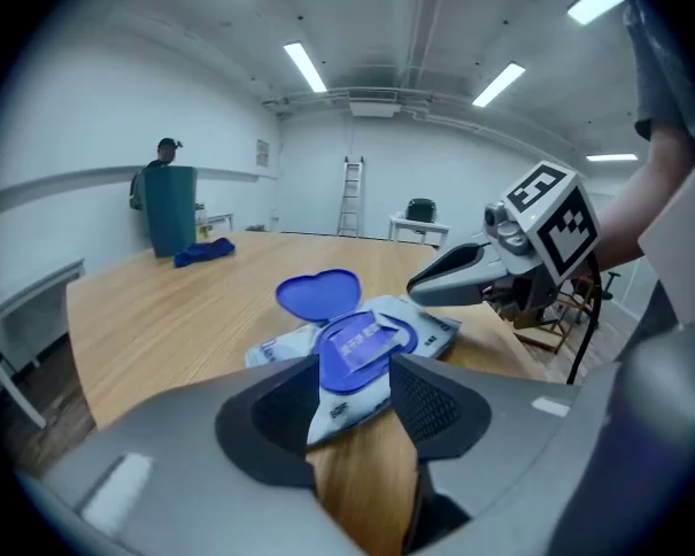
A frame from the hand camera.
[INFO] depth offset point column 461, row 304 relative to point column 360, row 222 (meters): -3.6
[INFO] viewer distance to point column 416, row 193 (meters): 3.3
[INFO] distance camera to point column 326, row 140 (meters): 3.2
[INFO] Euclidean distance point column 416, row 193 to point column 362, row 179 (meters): 1.2
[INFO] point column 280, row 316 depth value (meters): 0.2
